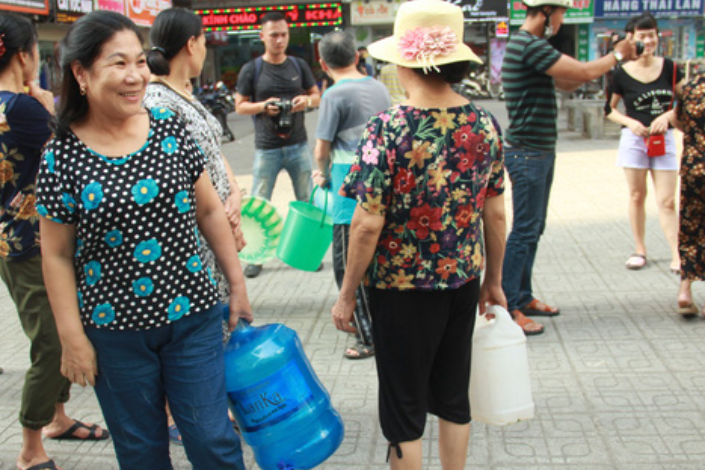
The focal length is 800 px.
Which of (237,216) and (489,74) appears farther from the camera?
(489,74)

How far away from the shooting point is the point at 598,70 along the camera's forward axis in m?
4.71

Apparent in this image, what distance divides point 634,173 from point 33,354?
4.80 metres

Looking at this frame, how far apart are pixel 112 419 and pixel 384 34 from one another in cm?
3434

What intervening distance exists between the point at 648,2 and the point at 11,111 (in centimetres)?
3562

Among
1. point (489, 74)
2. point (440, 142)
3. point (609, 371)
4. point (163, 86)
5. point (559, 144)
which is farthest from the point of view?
point (489, 74)

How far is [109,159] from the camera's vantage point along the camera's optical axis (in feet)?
7.96

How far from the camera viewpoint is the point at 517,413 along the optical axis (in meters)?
2.96

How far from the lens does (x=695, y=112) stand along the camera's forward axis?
204 inches

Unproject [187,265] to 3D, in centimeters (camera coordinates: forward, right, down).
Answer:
(255, -53, 10)

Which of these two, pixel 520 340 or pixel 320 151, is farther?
pixel 320 151

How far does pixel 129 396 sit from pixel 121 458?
9.8 inches

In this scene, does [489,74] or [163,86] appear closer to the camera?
[163,86]

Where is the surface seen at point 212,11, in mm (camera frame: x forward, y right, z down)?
(32790, -5695, -9045)

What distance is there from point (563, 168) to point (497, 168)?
9653 mm

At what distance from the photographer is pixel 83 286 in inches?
99.4

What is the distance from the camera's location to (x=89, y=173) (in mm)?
2389

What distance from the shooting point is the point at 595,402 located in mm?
4026

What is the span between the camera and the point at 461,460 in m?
2.93

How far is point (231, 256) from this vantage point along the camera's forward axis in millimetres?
2734

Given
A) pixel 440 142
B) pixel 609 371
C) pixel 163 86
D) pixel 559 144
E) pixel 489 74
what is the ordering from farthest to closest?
1. pixel 489 74
2. pixel 559 144
3. pixel 609 371
4. pixel 163 86
5. pixel 440 142

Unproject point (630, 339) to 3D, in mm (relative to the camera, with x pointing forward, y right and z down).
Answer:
(4913, 1696, 637)

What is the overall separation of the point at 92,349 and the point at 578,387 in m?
2.67
